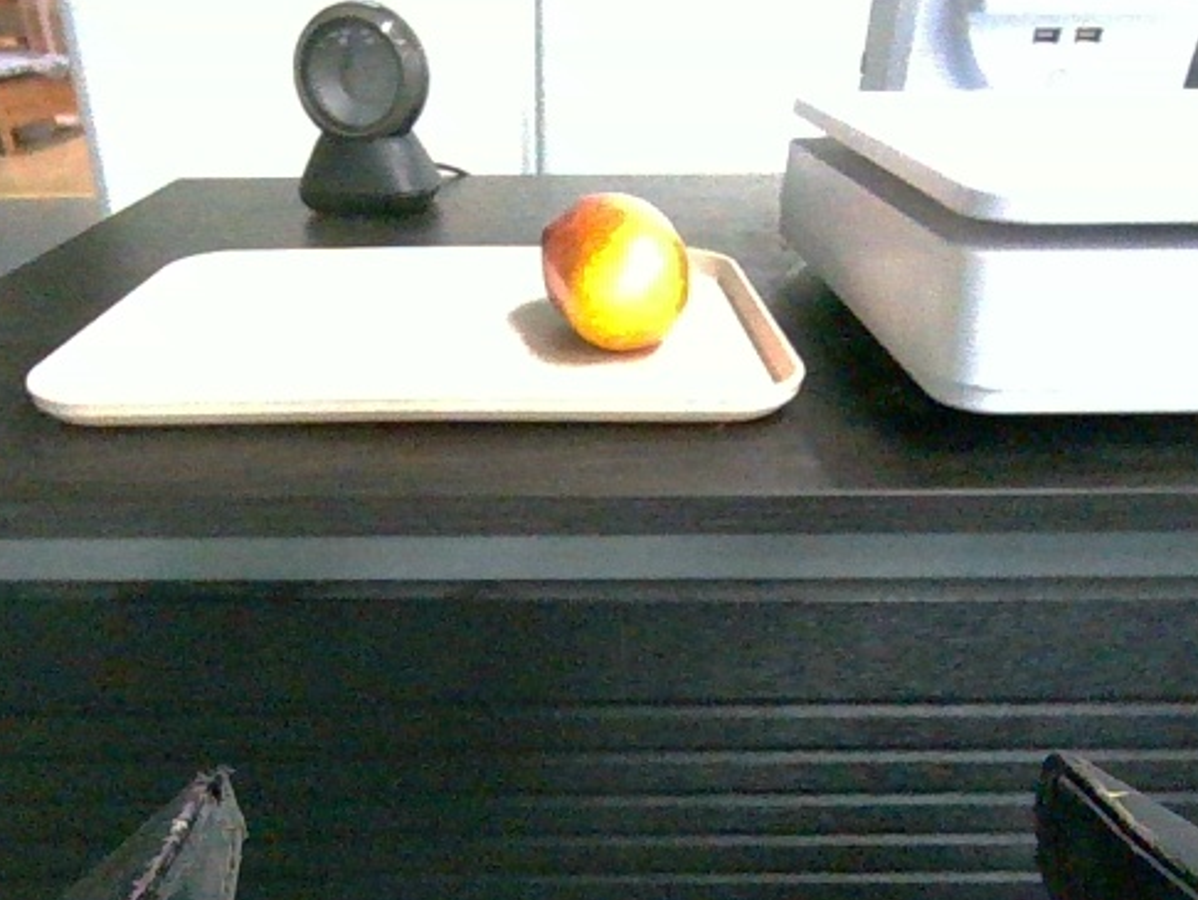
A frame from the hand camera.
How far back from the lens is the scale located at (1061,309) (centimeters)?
About 31.6 cm

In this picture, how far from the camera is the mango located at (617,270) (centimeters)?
About 40.6 cm

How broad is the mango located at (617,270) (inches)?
About 2.4 in

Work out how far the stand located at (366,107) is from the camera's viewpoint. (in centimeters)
About 67.5 cm

